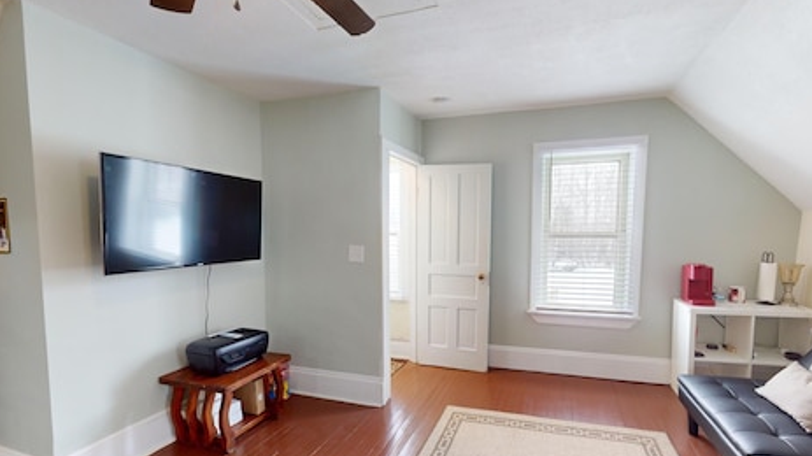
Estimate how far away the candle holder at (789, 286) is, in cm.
303.9
